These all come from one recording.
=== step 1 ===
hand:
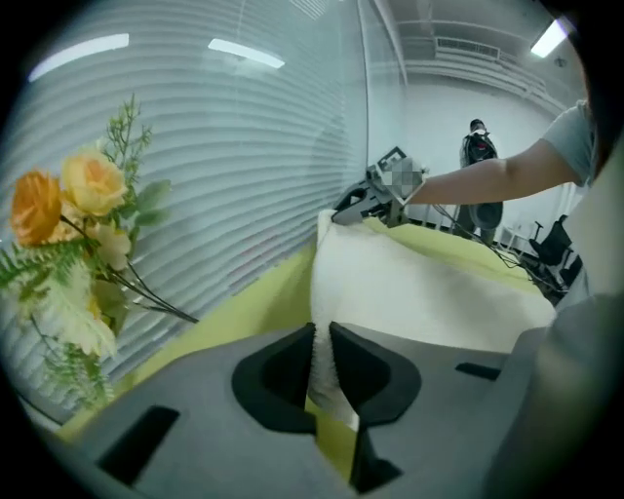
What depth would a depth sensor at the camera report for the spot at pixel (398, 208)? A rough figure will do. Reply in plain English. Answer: The spot at pixel (398, 208) sits 25 cm from the camera.
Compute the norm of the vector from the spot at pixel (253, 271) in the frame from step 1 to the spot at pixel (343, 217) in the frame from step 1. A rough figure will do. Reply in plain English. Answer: In the real scene, the spot at pixel (253, 271) in the frame from step 1 and the spot at pixel (343, 217) in the frame from step 1 are separated by 21 cm, point to point.
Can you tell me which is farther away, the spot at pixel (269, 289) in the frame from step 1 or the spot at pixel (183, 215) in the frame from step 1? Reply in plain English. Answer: Between the spot at pixel (183, 215) in the frame from step 1 and the spot at pixel (269, 289) in the frame from step 1, the one that lies farther from the camera is the spot at pixel (269, 289) in the frame from step 1.
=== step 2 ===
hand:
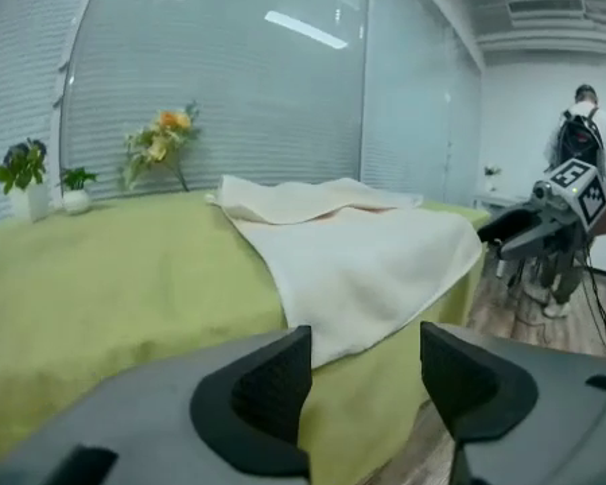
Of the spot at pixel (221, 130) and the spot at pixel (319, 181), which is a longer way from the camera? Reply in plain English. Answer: Given the spot at pixel (221, 130) and the spot at pixel (319, 181), the farther one from the lens is the spot at pixel (319, 181).
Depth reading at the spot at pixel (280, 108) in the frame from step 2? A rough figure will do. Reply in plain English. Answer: Along the camera's viewing axis, the spot at pixel (280, 108) in the frame from step 2 is 65 cm out.
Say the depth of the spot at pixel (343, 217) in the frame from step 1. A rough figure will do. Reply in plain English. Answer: Seen from the camera, the spot at pixel (343, 217) in the frame from step 1 lies at a depth of 29 cm.
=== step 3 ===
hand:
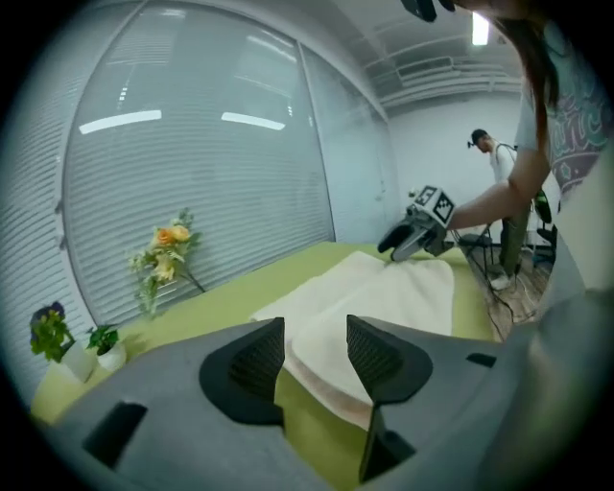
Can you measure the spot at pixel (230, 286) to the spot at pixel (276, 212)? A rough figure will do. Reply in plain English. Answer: Between the spot at pixel (230, 286) and the spot at pixel (276, 212), the distance is 34 cm.
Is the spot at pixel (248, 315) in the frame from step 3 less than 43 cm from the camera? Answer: yes
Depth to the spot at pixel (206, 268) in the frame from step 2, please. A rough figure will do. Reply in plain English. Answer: Looking through the camera, the spot at pixel (206, 268) in the frame from step 2 is about 15 cm away.
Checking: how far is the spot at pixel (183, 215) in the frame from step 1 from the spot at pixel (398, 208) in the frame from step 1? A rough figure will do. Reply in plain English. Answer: A straight line from the spot at pixel (183, 215) in the frame from step 1 to the spot at pixel (398, 208) in the frame from step 1 would be 34 cm long.
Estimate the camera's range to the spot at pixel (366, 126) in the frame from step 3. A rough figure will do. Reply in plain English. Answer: Measured from the camera, the spot at pixel (366, 126) in the frame from step 3 is 125 cm away.
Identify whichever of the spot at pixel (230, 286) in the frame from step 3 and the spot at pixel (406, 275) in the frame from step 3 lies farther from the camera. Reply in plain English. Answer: Of the spot at pixel (230, 286) in the frame from step 3 and the spot at pixel (406, 275) in the frame from step 3, the more remote from the camera is the spot at pixel (230, 286) in the frame from step 3.
